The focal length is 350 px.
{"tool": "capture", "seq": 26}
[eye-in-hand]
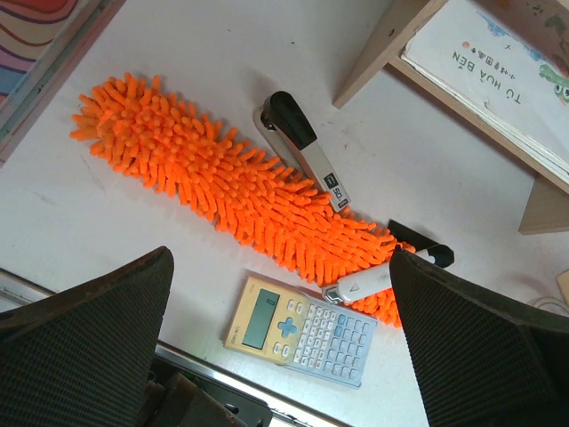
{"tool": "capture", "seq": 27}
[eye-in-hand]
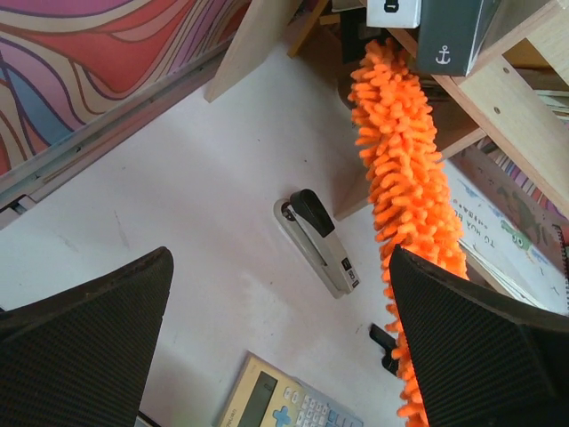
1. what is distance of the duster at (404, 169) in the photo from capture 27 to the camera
286 mm.
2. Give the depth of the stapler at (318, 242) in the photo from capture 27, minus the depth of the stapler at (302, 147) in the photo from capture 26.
76 mm.
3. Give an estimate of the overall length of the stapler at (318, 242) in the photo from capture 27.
144 mm.
